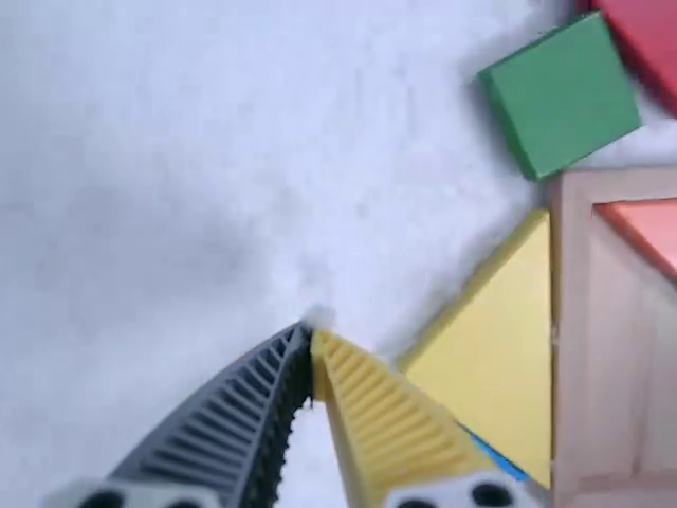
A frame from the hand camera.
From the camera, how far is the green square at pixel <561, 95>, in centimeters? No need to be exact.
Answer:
14 cm
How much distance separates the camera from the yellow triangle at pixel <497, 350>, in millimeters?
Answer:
150 mm
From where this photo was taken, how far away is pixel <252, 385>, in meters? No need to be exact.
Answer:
0.10 m
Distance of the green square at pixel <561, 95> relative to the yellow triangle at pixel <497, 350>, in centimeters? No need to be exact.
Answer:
8 cm
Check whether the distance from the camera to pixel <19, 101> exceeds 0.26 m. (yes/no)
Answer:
no
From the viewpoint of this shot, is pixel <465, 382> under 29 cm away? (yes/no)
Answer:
yes
